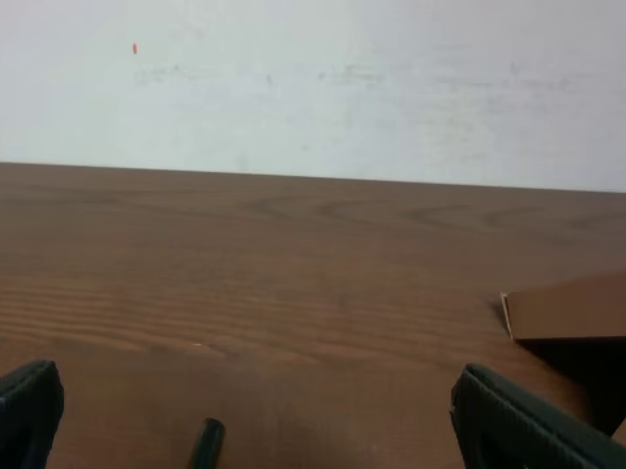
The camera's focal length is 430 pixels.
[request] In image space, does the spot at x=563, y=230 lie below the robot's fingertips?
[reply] no
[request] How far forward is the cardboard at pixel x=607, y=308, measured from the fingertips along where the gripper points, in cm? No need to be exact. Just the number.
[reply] 14
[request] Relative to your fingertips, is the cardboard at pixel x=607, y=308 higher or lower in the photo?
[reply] higher
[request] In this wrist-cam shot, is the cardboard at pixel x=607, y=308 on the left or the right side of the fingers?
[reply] right
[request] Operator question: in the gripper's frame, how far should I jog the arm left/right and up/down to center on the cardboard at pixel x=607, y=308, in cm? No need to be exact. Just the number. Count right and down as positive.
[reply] 21, 8
